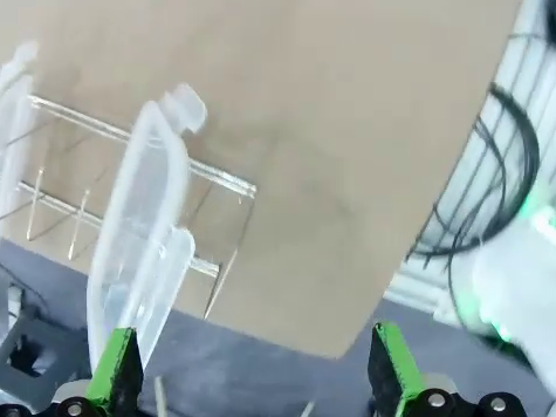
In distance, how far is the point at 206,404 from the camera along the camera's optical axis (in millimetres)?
1655

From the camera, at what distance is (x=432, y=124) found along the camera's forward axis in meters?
0.339

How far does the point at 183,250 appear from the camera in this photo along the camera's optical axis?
0.683 ft

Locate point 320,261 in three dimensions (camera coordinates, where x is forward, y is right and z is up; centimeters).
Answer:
(39.0, 3.9, -4.9)

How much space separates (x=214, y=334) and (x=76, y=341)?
57.7cm

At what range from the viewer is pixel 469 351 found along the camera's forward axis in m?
1.494

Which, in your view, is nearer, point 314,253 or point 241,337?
point 314,253

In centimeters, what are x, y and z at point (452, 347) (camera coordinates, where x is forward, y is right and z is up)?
(149.0, 68.3, -52.9)

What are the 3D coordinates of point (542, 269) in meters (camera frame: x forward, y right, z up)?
(0.491, 0.359, -0.080)

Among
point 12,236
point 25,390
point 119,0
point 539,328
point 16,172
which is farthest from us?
point 25,390

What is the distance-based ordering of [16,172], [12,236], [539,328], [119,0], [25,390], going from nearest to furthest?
[119,0] < [16,172] < [12,236] < [539,328] < [25,390]

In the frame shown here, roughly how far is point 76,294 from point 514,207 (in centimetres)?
148.5

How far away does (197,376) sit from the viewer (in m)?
1.593

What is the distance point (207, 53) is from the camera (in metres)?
0.322

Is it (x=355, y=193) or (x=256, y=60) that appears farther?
(x=355, y=193)

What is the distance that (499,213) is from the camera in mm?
516

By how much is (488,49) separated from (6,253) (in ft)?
5.536

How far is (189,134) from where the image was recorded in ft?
1.142

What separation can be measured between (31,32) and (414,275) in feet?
1.752

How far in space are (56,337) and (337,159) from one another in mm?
1579

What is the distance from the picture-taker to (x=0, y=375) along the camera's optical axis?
122.9 centimetres

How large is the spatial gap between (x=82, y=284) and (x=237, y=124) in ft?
4.421

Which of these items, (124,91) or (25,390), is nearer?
(124,91)
